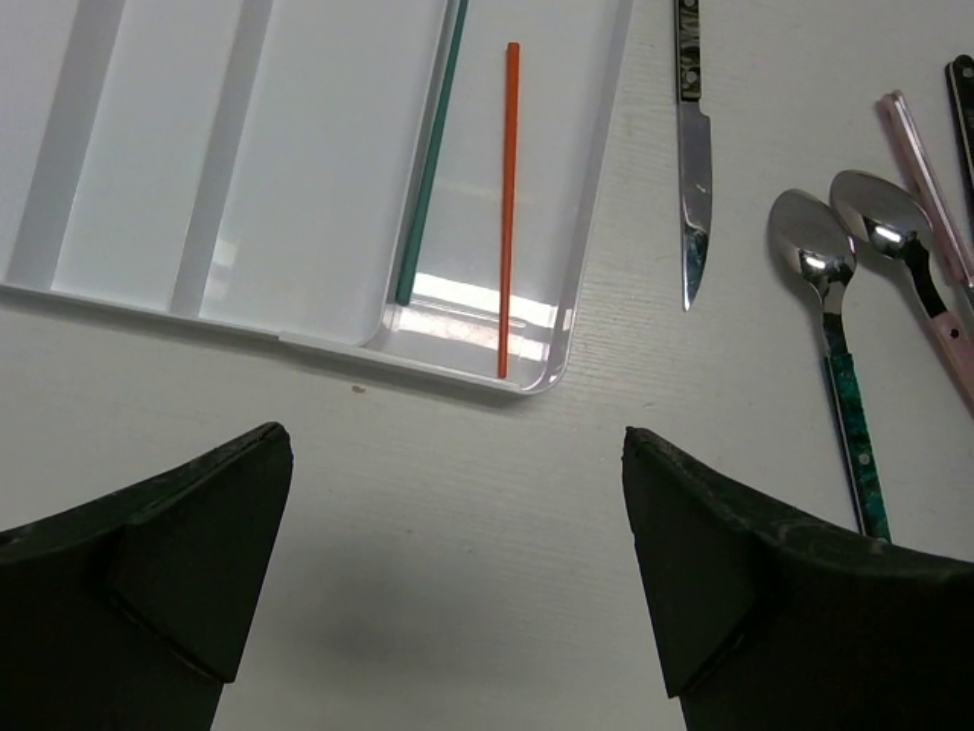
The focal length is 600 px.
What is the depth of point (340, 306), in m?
0.319
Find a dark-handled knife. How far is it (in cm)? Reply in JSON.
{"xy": [694, 125], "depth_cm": 33.9}
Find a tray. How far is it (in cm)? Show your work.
Pixel: (229, 168)
Endpoints: (52, 100), (593, 200)
Size in the image = √((593 - 52)² + (200 - 100)²) = 550 px
Real size ≈ 28.7 cm
Distance = focal length · real size / size in the image = 600 · 28.7 / 550 = 31.3 cm
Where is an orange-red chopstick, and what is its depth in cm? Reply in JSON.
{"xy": [512, 114], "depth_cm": 33.2}
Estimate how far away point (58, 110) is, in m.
0.304
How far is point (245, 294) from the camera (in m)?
0.317
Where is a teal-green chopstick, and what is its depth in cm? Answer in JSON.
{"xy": [417, 227], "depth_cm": 32.4}
